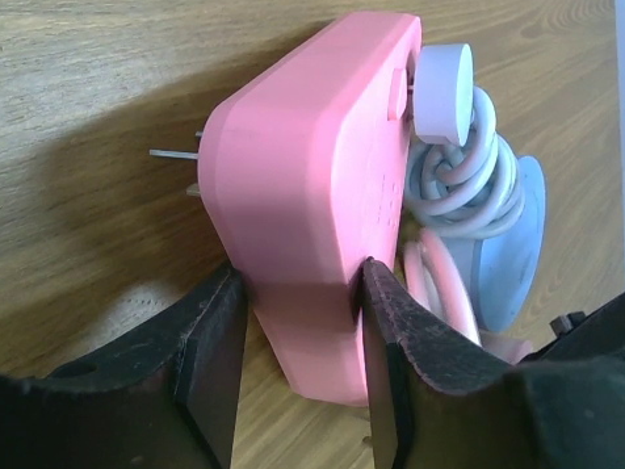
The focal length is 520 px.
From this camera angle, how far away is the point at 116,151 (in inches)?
5.87

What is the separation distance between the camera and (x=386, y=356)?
8.2 cm

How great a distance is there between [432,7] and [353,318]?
20.0 centimetres

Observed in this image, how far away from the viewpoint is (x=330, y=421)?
23.0 centimetres

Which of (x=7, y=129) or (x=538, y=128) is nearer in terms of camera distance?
(x=7, y=129)

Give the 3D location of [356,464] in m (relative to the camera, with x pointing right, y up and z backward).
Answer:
(0.021, -0.109, -0.247)

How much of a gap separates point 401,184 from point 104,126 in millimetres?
105

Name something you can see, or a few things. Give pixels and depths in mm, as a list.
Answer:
- pink power strip [321,180]: 103 mm

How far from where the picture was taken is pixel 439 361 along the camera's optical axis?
0.076m

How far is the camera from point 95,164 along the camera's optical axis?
14.5 cm

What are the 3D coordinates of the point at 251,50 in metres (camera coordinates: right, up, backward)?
(-0.022, 0.066, -0.182)

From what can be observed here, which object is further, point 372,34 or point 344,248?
point 372,34

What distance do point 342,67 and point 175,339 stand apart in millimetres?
81

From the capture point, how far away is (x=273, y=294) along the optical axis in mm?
138

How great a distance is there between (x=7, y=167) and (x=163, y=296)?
59mm

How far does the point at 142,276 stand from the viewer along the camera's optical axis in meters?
0.158

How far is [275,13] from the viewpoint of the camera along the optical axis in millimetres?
188
